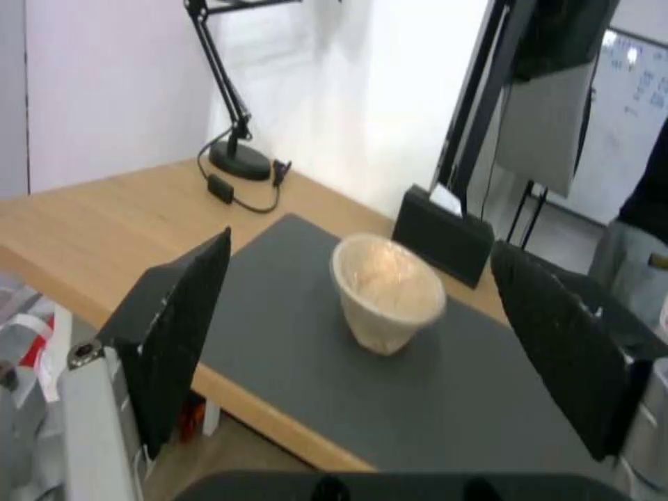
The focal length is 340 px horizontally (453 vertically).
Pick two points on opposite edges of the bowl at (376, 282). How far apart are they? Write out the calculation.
True size ≈ 14.9 cm
Edges: (341, 239), (417, 332)
Size in the image = sqrt((417 - 341)^2 + (332 - 239)^2) = 120 px
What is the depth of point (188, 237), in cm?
50.2
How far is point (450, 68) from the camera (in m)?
0.815
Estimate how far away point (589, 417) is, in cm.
8.5
